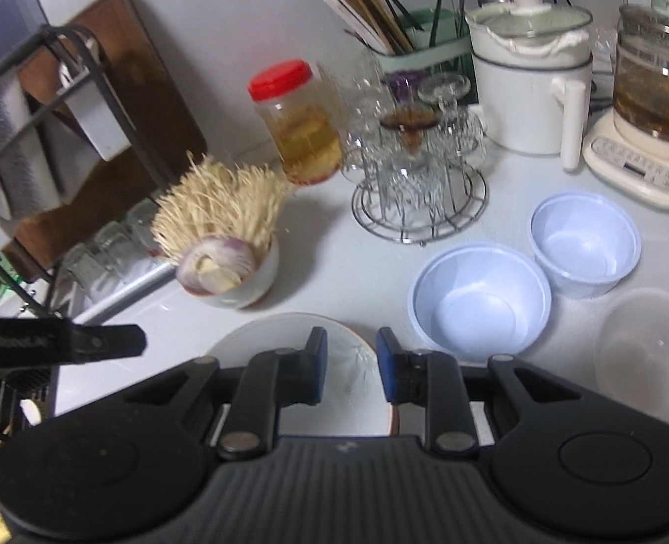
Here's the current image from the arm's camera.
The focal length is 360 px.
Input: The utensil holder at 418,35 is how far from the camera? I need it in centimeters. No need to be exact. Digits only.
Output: 45
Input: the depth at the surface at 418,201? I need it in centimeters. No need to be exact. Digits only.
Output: 34
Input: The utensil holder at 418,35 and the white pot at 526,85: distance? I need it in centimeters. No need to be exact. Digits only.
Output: 19
